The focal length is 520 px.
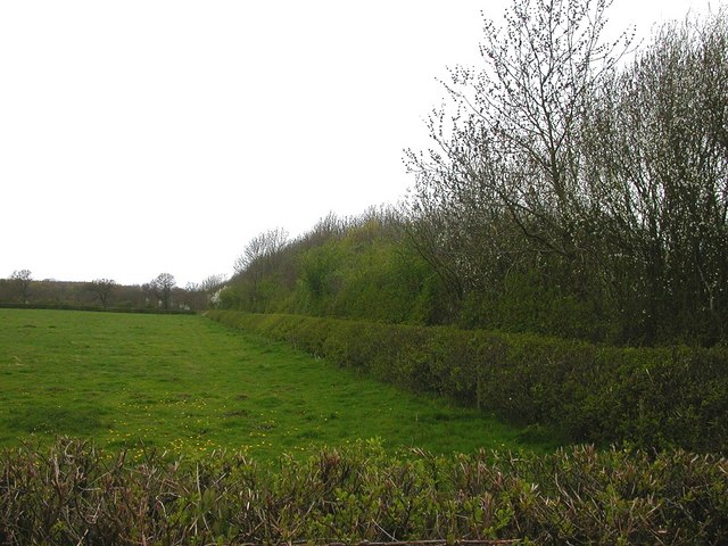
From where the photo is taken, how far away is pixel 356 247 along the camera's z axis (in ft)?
92.2

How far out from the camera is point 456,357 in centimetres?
998

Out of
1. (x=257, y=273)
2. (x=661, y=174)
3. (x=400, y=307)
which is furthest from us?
(x=257, y=273)

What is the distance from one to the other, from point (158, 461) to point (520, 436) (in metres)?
6.11

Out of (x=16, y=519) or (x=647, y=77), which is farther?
(x=647, y=77)

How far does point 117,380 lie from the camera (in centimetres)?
1323

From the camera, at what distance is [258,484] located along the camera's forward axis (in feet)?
7.94

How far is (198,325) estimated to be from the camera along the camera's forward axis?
46.0 metres

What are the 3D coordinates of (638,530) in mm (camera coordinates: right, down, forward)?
(1073, 1006, 2033)

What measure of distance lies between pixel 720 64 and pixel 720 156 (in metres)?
1.23

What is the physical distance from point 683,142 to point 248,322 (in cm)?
3343

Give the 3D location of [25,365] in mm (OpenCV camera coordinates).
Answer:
(-9670, 2649, 14875)

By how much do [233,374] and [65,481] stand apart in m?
13.6

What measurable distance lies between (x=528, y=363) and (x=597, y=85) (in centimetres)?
503

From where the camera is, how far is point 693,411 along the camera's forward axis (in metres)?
5.38

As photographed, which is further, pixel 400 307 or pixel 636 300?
pixel 400 307

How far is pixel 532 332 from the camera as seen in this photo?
982 centimetres

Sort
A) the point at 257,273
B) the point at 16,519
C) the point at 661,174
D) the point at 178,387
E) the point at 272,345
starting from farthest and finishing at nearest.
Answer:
the point at 257,273, the point at 272,345, the point at 178,387, the point at 661,174, the point at 16,519

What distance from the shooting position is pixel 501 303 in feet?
36.4

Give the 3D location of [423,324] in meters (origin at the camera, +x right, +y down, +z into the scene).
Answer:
(1.60, 1.38, 13.93)

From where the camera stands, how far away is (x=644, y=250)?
316 inches

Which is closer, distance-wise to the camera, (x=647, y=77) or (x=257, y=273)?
(x=647, y=77)

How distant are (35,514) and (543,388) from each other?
6.86 m
